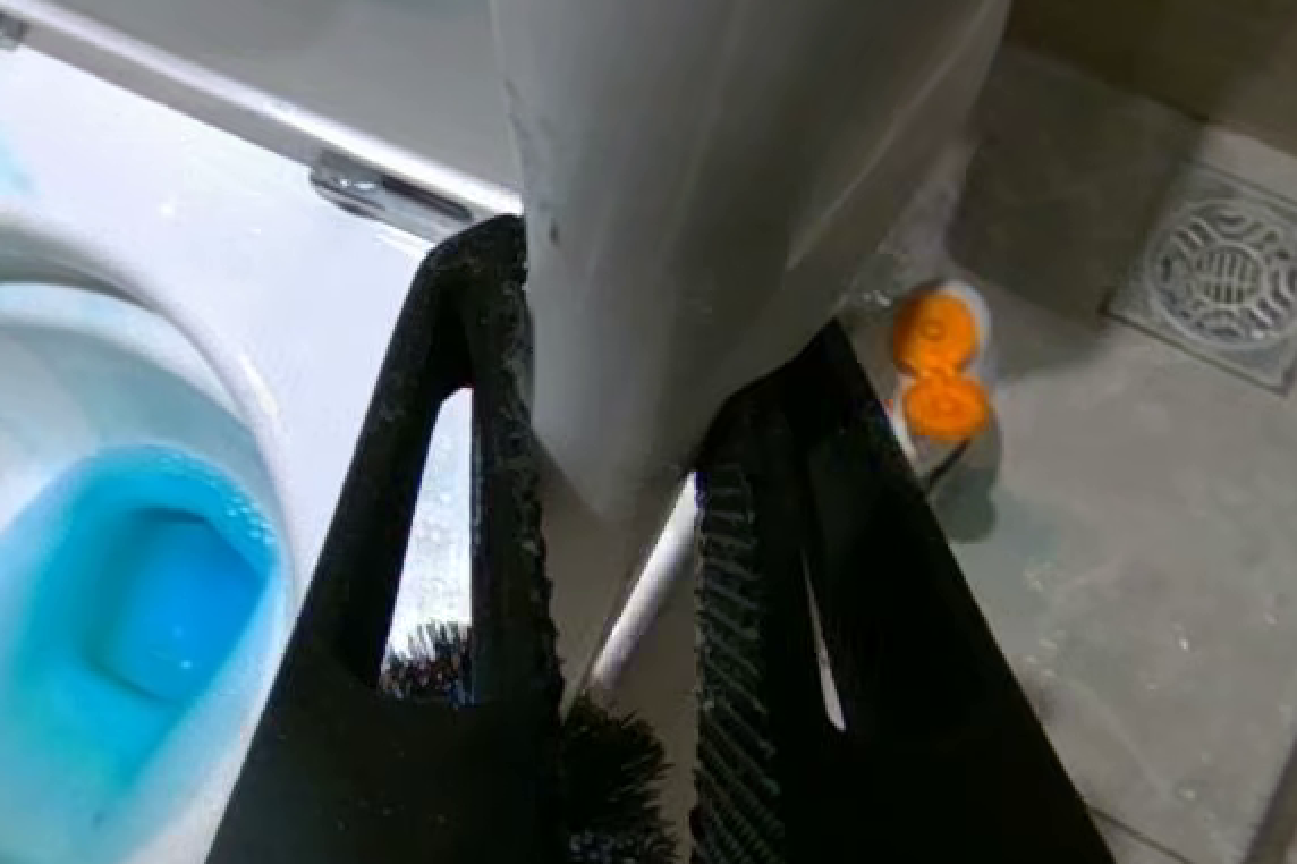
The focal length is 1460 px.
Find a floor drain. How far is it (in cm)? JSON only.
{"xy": [1232, 275], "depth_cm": 78.3}
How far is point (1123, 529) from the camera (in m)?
0.75
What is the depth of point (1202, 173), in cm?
80.1
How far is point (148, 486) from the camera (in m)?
0.60
